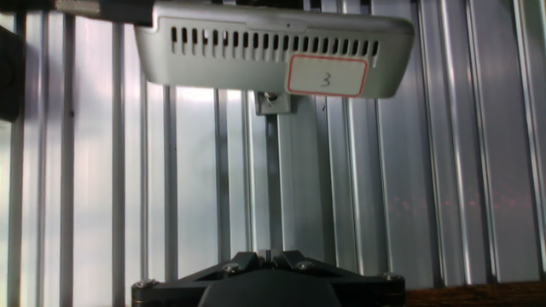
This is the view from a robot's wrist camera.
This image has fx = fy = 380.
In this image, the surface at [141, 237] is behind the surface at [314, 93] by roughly 17 centimeters.
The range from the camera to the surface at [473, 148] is 30 centimeters.
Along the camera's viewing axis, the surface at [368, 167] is 30 centimeters out.
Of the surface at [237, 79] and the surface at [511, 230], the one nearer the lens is the surface at [237, 79].
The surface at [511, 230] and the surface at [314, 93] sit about 25 centimeters from each other.
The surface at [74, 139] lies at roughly 30 centimeters from the camera.
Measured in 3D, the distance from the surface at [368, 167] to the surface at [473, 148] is 8 centimeters.
